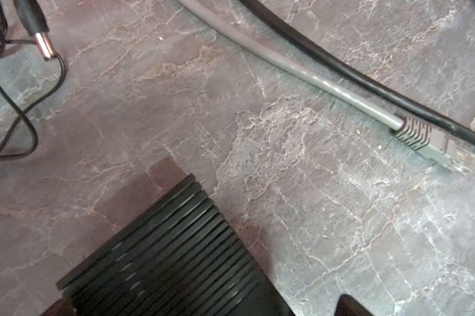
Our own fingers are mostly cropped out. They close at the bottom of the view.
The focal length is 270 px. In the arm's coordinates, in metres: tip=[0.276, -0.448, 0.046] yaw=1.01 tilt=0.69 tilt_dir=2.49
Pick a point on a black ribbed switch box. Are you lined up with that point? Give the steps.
Black ribbed switch box: pixel (176, 294)
Where the gripper would land if lowered straight down: (200, 306)
Error right in the picture ≈ -0.009 m
Error up in the picture ≈ 0.004 m
Picture right, in the arm's axes = (cos(yaw), sin(yaw)) = (cos(1.01), sin(1.01)) = (0.532, 0.847)
Picture up, in the arm's axes = (-sin(yaw), cos(yaw)) = (-0.847, 0.532)
Move = error right × picture right + error up × picture up = -0.009 × (0.532, 0.847) + 0.004 × (-0.847, 0.532) = (-0.008, -0.005) m
New position = tip + move = (0.276, -0.448) + (-0.008, -0.005) = (0.268, -0.453) m
Length of the move = √((-0.008)² + (-0.005)²) = 0.009 m
Lined up (within 0.02 m)? 0.009 < 0.02, so yes
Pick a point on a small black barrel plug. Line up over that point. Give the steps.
Small black barrel plug: pixel (37, 33)
Where the gripper would land if lowered straight down: (200, 306)
Error right in the picture ≈ -0.065 m
Error up in the picture ≈ 0.097 m
Picture right, in the arm's axes = (cos(yaw), sin(yaw)) = (cos(1.01), sin(1.01)) = (0.532, 0.847)
Picture up, in the arm's axes = (-sin(yaw), cos(yaw)) = (-0.847, 0.532)
Move = error right × picture right + error up × picture up = -0.065 × (0.532, 0.847) + 0.097 × (-0.847, 0.532) = (-0.117, -0.003) m
New position = tip + move = (0.276, -0.448) + (-0.117, -0.003) = (0.159, -0.451) m
Length of the move = √((-0.117)² + (-0.003)²) = 0.117 m
Lined up to begin with (within 0.02 m)? 0.117 ≥ 0.02, so no
